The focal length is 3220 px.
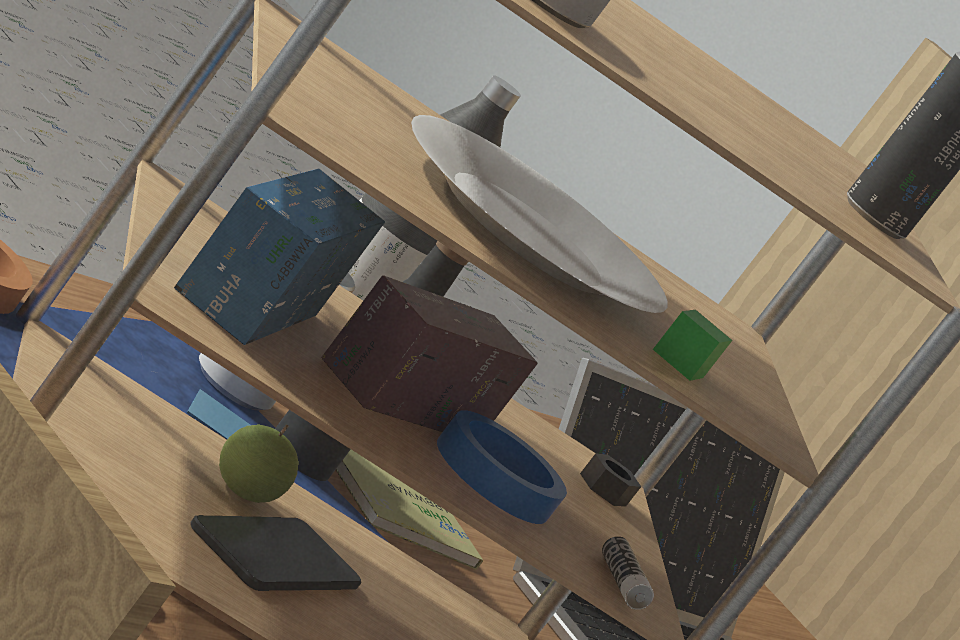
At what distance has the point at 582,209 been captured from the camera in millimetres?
2415

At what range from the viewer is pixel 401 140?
2.32 m

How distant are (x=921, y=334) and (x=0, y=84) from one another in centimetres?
355.4

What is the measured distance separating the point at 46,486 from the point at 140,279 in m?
0.43

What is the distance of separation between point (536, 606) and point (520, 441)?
0.27 meters

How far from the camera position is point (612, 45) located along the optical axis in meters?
2.22

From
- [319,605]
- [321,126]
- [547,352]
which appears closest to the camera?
[321,126]

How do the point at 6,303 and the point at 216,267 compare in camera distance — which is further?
the point at 6,303

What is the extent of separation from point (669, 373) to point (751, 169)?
166 millimetres

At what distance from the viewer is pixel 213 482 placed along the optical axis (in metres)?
2.45

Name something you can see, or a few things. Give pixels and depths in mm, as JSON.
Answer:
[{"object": "phone", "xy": [275, 553], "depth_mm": 2383}, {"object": "tile", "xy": [215, 415], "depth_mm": 2591}]

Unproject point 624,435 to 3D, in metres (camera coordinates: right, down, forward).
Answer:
(0.125, 0.100, 2.787)

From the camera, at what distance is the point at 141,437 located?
2.43 metres

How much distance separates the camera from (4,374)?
1795mm

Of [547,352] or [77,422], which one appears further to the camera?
[547,352]

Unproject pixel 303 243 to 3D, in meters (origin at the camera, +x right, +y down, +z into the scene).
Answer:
(-0.121, -0.053, 2.215)

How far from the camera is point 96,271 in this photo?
5.81 m

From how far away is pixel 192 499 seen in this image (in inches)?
94.18
